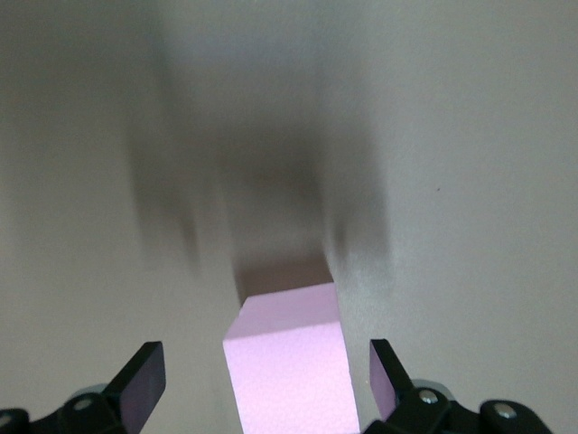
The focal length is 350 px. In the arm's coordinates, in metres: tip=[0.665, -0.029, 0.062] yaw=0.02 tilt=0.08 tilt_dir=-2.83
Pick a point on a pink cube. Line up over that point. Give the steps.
Pink cube: at (289, 362)
Spot straight below the gripper: (270, 337)
Gap right in the picture ≈ 0.009 m
Gap up in the picture ≈ -0.012 m
Picture right, in the arm's axes = (cos(yaw), sin(yaw)) = (cos(0.02), sin(0.02)) = (1.000, 0.020)
Picture up, in the arm's axes = (-sin(yaw), cos(yaw)) = (-0.020, 1.000)
Move = gap right × picture right + gap up × picture up = 0.009 × (1.000, 0.020) + (-0.012) × (-0.020, 1.000) = (0.009, -0.012) m
New position = tip + move = (0.665, -0.029) + (0.009, -0.012) = (0.674, -0.041) m
Distance to move = √(0.009² + (-0.012)²) = 0.015 m
Lined up already (within 0.02 m)? 0.015 < 0.02, so yes
